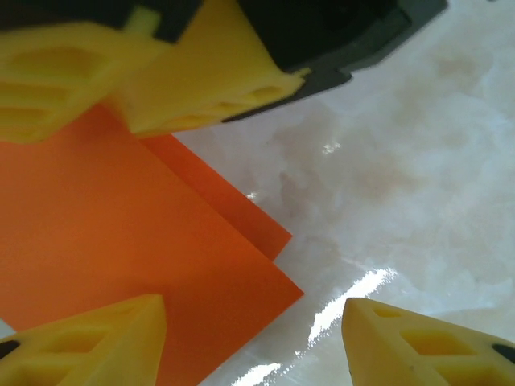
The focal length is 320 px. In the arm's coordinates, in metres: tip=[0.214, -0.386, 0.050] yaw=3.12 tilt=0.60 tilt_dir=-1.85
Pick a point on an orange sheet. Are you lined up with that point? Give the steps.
Orange sheet: pixel (256, 225)
Where the gripper would land if lowered vertically: (239, 289)
Gap right in the picture ≈ 0.005 m
Gap up in the picture ≈ 0.026 m
Picture right, in the arm's axes = (cos(yaw), sin(yaw)) = (cos(3.12), sin(3.12)) = (-1.000, 0.022)
Picture up, in the arm's axes = (-sin(yaw), cos(yaw)) = (-0.022, -1.000)
Move = gap right × picture right + gap up × picture up = 0.005 × (-1.000, 0.022) + 0.026 × (-0.022, -1.000) = (-0.006, -0.026) m
Goal = tip + move = (0.214, -0.386) + (-0.006, -0.026) = (0.208, -0.412) m
Distance to move = √((-0.006)² + (-0.026)²) = 0.027 m
Lined up (within 0.02 m)? 0.027 ≥ 0.02, so no
